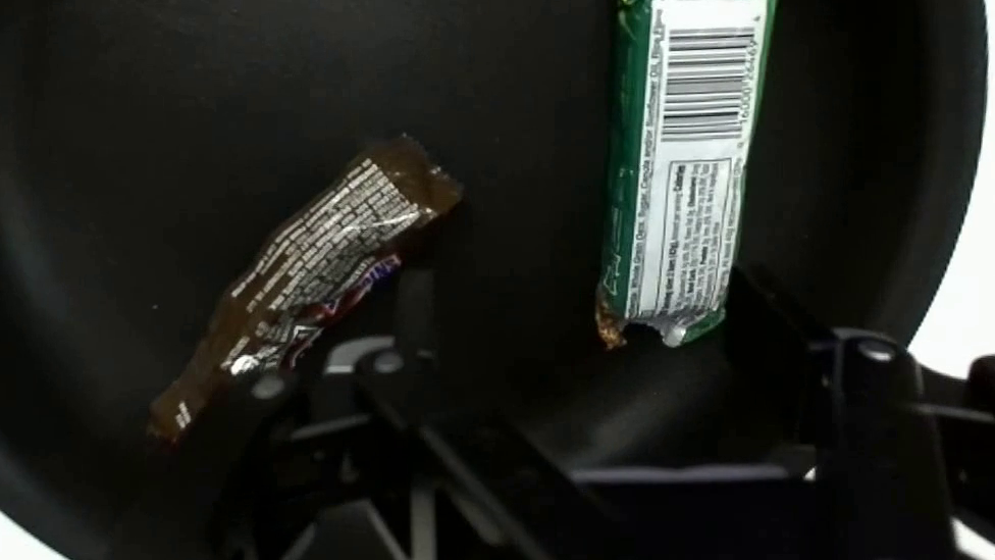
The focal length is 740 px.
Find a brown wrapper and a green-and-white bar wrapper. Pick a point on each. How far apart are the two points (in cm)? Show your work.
Brown wrapper: pixel (308, 276), depth ~ 20.2 cm
Green-and-white bar wrapper: pixel (690, 144), depth ~ 21.1 cm
Difference in the image plane ~ 11.3 cm
Depth difference = 21.1 - 20.2 = 0.9 cm
Distance = sqrt(difference in the image plane**2 + depth difference**2) = sqrt(11.3**2 + 0.9**2) = 11.3 cm
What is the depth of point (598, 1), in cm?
21.9
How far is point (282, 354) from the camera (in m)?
0.206
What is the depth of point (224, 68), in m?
0.213
